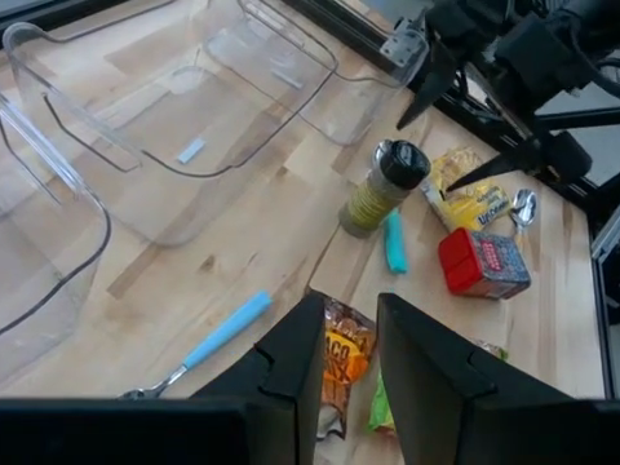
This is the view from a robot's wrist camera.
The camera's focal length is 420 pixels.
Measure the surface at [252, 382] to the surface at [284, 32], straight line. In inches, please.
Around 25.3 inches, point to point.

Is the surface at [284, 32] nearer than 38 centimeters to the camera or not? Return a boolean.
false

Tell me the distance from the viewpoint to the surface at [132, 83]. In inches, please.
Close to 17.2 inches.

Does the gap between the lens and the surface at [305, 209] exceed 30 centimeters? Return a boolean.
true

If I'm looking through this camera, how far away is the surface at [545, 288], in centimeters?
About 53.6 centimeters from the camera.

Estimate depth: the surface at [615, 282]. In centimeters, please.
Estimated at 74.9 centimeters.

